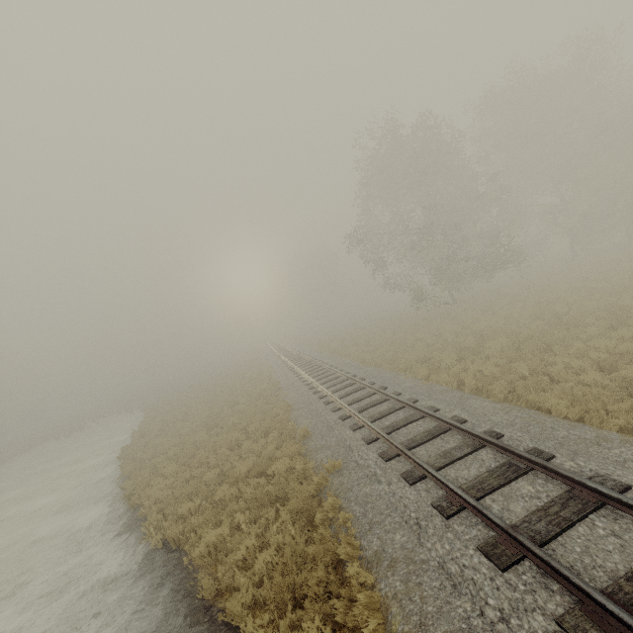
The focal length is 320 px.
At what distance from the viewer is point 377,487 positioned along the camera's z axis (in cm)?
727

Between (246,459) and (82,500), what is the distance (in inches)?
409

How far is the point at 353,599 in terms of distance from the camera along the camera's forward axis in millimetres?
4996

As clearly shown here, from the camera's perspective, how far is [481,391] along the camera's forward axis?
10.9 m

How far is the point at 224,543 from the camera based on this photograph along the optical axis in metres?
7.77

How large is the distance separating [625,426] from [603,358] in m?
4.00

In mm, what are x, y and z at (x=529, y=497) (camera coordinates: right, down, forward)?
(3583, 3051, 5320)

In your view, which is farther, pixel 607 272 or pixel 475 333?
pixel 607 272

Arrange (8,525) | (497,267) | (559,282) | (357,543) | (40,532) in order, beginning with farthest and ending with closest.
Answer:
(497,267), (559,282), (8,525), (40,532), (357,543)

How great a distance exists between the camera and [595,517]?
457cm

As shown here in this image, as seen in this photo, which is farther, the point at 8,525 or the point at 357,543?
the point at 8,525

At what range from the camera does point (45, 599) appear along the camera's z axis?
8.87m

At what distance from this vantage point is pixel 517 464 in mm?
6094

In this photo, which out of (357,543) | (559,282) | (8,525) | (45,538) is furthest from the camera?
(559,282)

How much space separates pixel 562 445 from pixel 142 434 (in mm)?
24382

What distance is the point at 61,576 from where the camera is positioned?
9.71 metres

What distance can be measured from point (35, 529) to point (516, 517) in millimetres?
19599

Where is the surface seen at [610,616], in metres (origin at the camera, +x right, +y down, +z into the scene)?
(3.13, 3.19, 3.37)

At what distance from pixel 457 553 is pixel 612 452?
3.64m

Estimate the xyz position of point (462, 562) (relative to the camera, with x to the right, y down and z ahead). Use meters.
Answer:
(2.15, 3.63, 4.67)

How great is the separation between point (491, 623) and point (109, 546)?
454 inches

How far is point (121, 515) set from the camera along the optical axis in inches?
475

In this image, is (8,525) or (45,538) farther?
(8,525)
